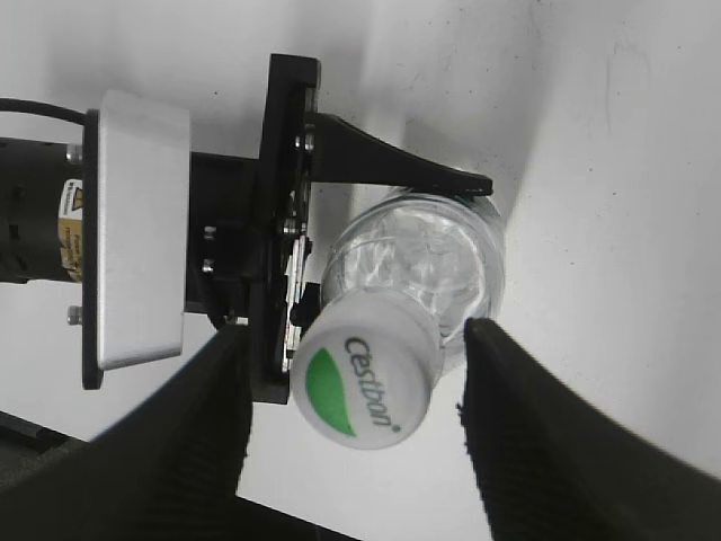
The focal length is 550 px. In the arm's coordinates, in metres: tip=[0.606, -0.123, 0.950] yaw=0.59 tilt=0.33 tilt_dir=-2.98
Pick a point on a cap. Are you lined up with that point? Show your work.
Cap: pixel (363, 384)
Spot straight below the gripper: (357, 365)
Error right in the image ≈ 0.002 m
Error up in the image ≈ -0.002 m
Image right, in the arm's axes = (cos(yaw), sin(yaw)) = (cos(0.59), sin(0.59)) = (0.831, 0.556)
Image up, in the arm's axes = (-sin(yaw), cos(yaw)) = (-0.556, 0.831)
Move = error right * image right + error up * image up = 0.002 * (0.831, 0.556) + (-0.002) * (-0.556, 0.831) = (0.003, -0.001) m
New position = tip + move = (0.606, -0.123) + (0.003, -0.001) = (0.609, -0.124) m
Distance to move = sqrt(0.003^2 + (-0.001)^2) = 0.003 m
Lined up (within 0.02 m)? 0.003 < 0.02, so yes
